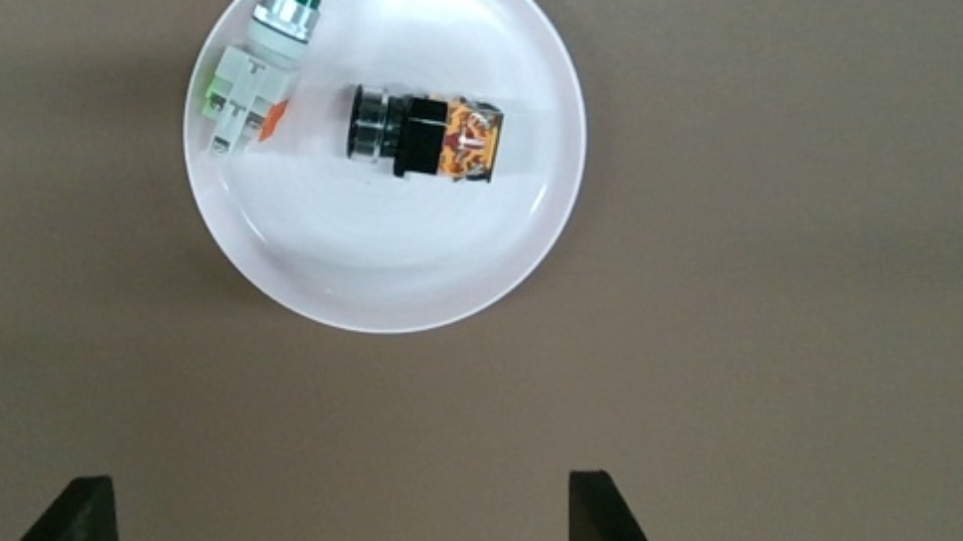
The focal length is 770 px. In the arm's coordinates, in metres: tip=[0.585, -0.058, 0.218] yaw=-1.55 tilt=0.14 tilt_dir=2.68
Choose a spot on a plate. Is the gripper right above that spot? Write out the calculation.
Plate: at (388, 269)
Spot straight below the gripper: (394, 224)
Error right in the image ≈ -0.003 m
Error up in the image ≈ -0.024 m
Image right, in the arm's axes = (cos(yaw), sin(yaw)) = (cos(-1.55), sin(-1.55)) = (0.021, -1.000)
Image up, in the arm's axes = (-sin(yaw), cos(yaw)) = (1.000, 0.021)
Move = error right × image right + error up × image up = -0.003 × (0.021, -1.000) + (-0.024) × (1.000, 0.021) = (-0.024, 0.002) m
Goal = tip + move = (0.585, -0.058) + (-0.024, 0.002) = (0.561, -0.056) m
Length of the move = √((-0.024)² + 0.002²) = 0.024 m
Lined up (within 0.02 m)? 0.024 ≥ 0.02, so no
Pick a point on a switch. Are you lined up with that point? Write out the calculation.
Switch: at (259, 70)
Spot straight below the gripper: (394, 224)
Error right in the image ≈ -0.054 m
Error up in the image ≈ 0.076 m
Image right, in the arm's axes = (cos(yaw), sin(yaw)) = (cos(-1.55), sin(-1.55)) = (0.021, -1.000)
Image up, in the arm's axes = (-sin(yaw), cos(yaw)) = (1.000, 0.021)
Move = error right × image right + error up × image up = -0.054 × (0.021, -1.000) + 0.076 × (1.000, 0.021) = (0.075, 0.056) m
Goal = tip + move = (0.585, -0.058) + (0.075, 0.056) = (0.660, -0.002) m
Length of the move = √(0.075² + 0.056²) = 0.094 m
Lined up (within 0.02 m)? 0.094 ≥ 0.02, so no
